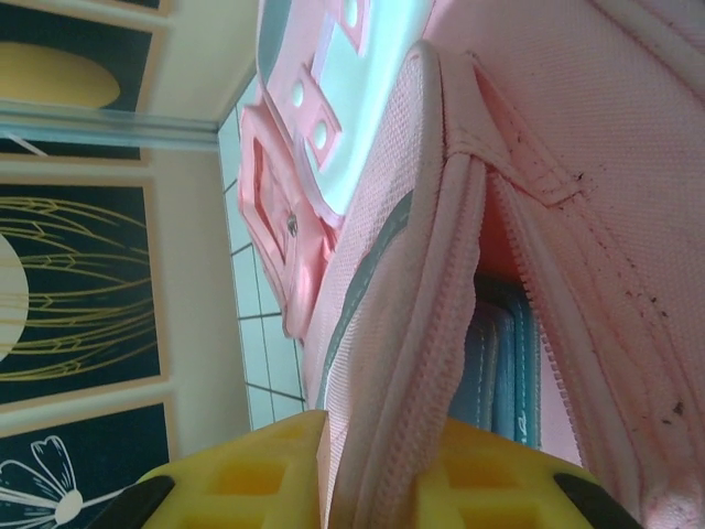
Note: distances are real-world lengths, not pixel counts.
how far between pixel (227, 306) and pixel (43, 353) -> I get 10.5in.
Calculate the distance from pixel (175, 274) to pixel (193, 317). -> 3.0in or so.
Tell me the distance between pixel (664, 157) and pixel (600, 223). -> Just about 0.7in.
